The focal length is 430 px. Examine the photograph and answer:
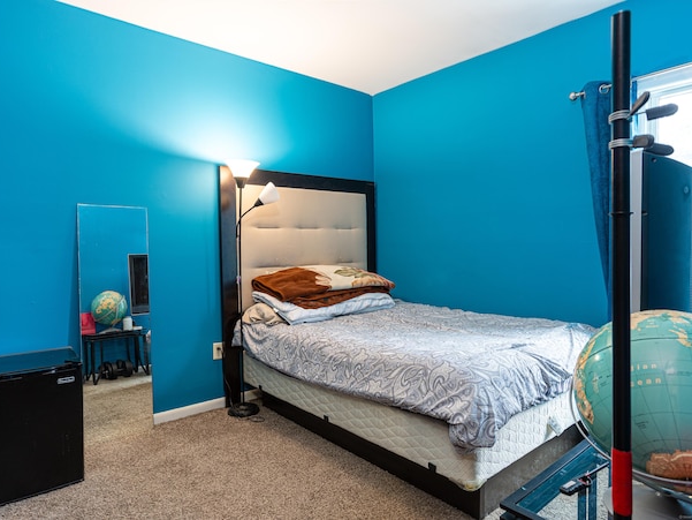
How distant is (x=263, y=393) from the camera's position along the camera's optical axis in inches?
124

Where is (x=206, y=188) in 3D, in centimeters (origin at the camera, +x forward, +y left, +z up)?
(304, 98, 50)

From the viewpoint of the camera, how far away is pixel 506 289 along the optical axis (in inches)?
121

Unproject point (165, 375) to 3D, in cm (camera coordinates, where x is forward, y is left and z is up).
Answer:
(287, 119, -76)

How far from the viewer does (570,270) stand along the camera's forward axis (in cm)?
273

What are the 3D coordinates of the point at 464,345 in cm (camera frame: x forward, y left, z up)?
(210, -58, -42)

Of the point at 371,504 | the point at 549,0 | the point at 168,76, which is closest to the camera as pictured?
the point at 371,504

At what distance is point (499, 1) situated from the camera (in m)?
2.45

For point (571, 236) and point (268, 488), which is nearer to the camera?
point (268, 488)

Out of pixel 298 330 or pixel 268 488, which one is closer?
pixel 268 488

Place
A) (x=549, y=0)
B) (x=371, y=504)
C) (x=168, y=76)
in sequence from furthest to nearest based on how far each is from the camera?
1. (x=168, y=76)
2. (x=549, y=0)
3. (x=371, y=504)

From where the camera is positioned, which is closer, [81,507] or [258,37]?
[81,507]

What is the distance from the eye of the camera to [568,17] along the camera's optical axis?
103 inches

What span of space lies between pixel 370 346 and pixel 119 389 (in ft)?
5.30

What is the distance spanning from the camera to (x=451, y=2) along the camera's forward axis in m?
2.48

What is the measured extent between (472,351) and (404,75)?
250cm

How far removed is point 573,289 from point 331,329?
155 centimetres

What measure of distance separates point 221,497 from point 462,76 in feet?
10.4

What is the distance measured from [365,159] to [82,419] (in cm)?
294

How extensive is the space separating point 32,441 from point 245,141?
2.21 metres

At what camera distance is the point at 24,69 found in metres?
2.36

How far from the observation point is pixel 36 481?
1.99 m

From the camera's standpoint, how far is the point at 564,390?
197 centimetres
